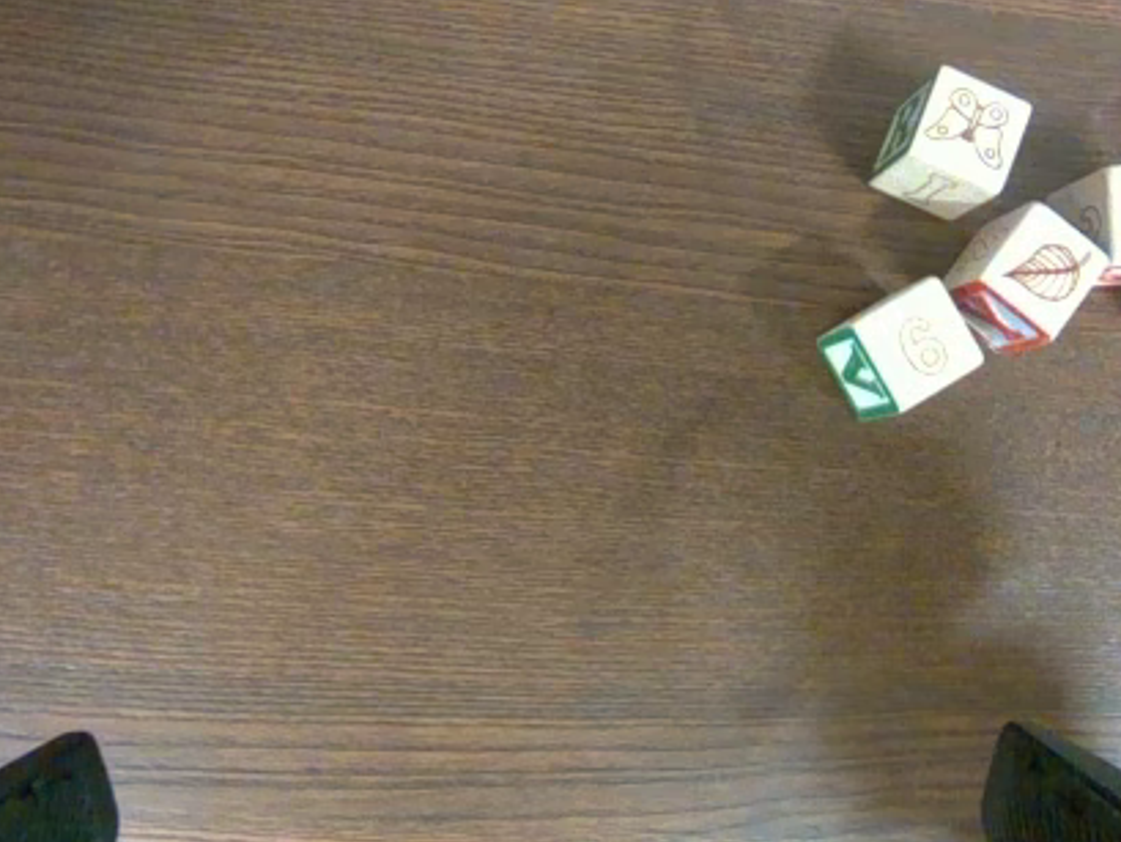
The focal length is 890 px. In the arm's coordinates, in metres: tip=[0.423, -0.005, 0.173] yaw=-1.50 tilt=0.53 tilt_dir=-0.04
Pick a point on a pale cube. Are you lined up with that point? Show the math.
Pale cube: pixel (946, 157)
Where the gripper would land: (514, 611)
Gap right in the image ≈ 0.124 m
Gap up in the image ≈ 0.135 m
Image right, in the arm's axes = (cos(yaw), sin(yaw)) = (cos(-1.50), sin(-1.50)) = (0.071, -0.997)
Image up, in the arm's axes = (-sin(yaw), cos(yaw)) = (0.997, 0.071)
Move = gap right × image right + gap up × image up = 0.124 × (0.071, -0.997) + 0.135 × (0.997, 0.071) = (0.143, -0.114) m
Target = tip + move = (0.423, -0.005) + (0.143, -0.114) = (0.566, -0.119) m
Length of the move = √(0.143² + (-0.114)²) = 0.183 m
Lined up (within 0.02 m)? 0.183 ≥ 0.02, so no
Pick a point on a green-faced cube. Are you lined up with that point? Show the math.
Green-faced cube: pixel (903, 349)
Where the gripper would land: (514, 611)
Gap right in the image ≈ 0.110 m
Gap up in the image ≈ 0.078 m
Image right, in the arm's axes = (cos(yaw), sin(yaw)) = (cos(-1.50), sin(-1.50)) = (0.071, -0.997)
Image up, in the arm's axes = (-sin(yaw), cos(yaw)) = (0.997, 0.071)
Move = gap right × image right + gap up × image up = 0.110 × (0.071, -0.997) + 0.078 × (0.997, 0.071) = (0.086, -0.104) m
Target = tip + move = (0.423, -0.005) + (0.086, -0.104) = (0.509, -0.109) m
Length of the move = √(0.086² + (-0.104)²) = 0.135 m
Lined up (within 0.02 m)? 0.135 ≥ 0.02, so no
